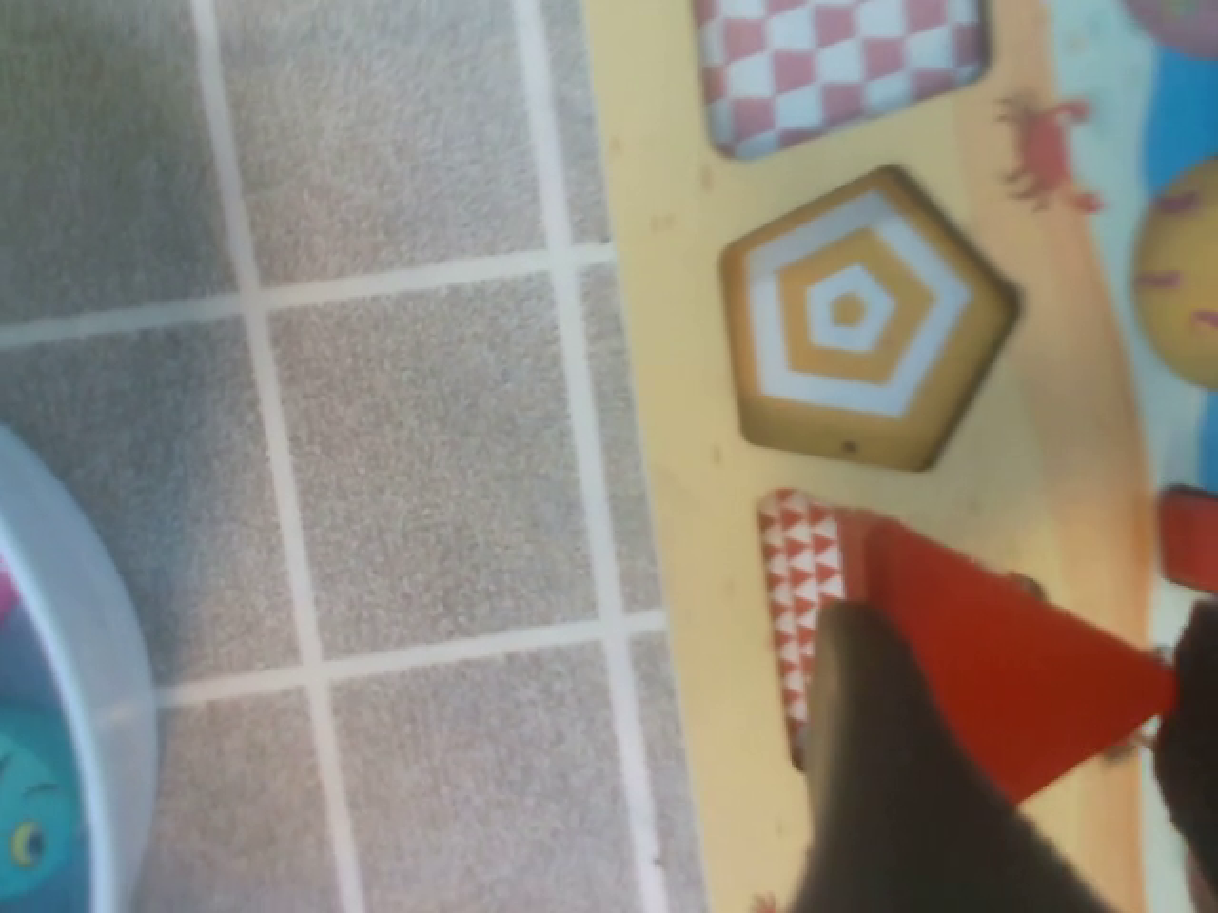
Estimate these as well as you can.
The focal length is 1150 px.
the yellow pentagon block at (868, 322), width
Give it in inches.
Around 1.4 inches across.

